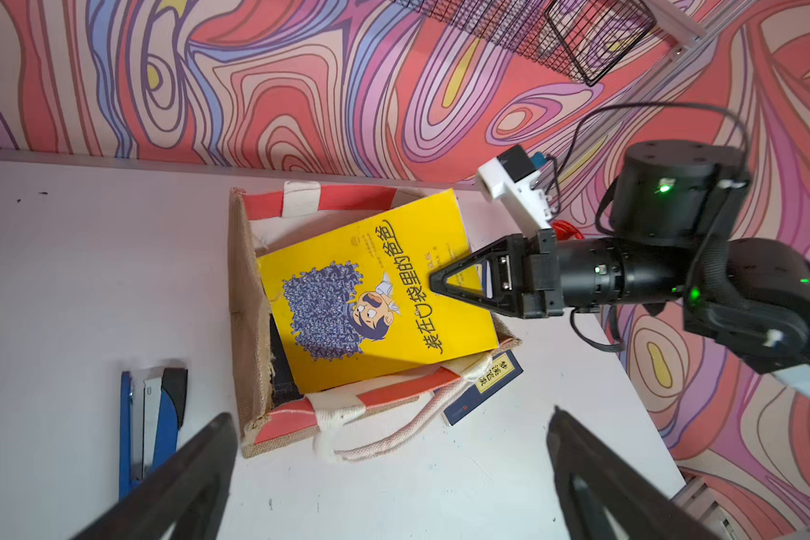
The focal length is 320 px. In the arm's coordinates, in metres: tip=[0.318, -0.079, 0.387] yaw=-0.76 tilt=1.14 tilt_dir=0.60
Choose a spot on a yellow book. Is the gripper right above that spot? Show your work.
Yellow book: at (375, 294)
Spot straight below the gripper: (259, 478)
Gap right in the picture ≈ 0.059 m
Gap up in the picture ≈ 0.141 m
Picture right, in the arm's axes = (cos(yaw), sin(yaw)) = (cos(-0.76), sin(-0.76)) = (0.725, -0.689)
Picture up, in the arm's axes = (-sin(yaw), cos(yaw)) = (0.689, 0.725)
Move = gap right · picture right + gap up · picture up = 0.059 · (0.725, -0.689) + 0.141 · (0.689, 0.725) = (0.140, 0.062) m
Goal = tip + move = (0.318, -0.079) + (0.140, 0.062) = (0.458, -0.017) m
Distance to move = √(0.140² + 0.062²) = 0.153 m
Lined up (within 0.02 m)? 0.153 ≥ 0.02, so no
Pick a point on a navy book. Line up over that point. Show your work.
Navy book: at (283, 366)
Spot straight below the gripper: (259, 478)
Gap right in the picture ≈ -0.007 m (as if seen from straight overhead; perspective puts the point's pixel right of the landing spot)
Gap up in the picture ≈ 0.093 m
Picture right, in the arm's axes = (cos(yaw), sin(yaw)) = (cos(-0.76), sin(-0.76)) = (0.725, -0.689)
Picture up, in the arm's axes = (-sin(yaw), cos(yaw)) = (0.689, 0.725)
Move = gap right · picture right + gap up · picture up = -0.007 · (0.725, -0.689) + 0.093 · (0.689, 0.725) = (0.059, 0.072) m
Goal = tip + move = (0.318, -0.079) + (0.059, 0.072) = (0.377, -0.007) m
Distance to move = √(0.059² + 0.072²) = 0.093 m
Lined up before moving (within 0.02 m)? 0.093 ≥ 0.02, so no
